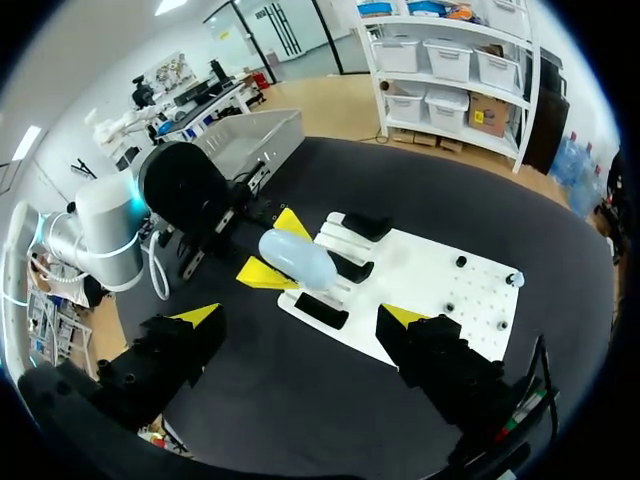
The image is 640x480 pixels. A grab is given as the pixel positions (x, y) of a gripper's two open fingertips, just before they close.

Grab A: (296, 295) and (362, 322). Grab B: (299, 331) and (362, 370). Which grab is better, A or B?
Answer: A

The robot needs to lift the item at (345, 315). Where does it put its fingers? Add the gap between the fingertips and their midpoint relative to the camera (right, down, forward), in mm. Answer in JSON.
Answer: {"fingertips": [[315, 329], [333, 298]], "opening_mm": 42, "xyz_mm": [20, 93, 231]}

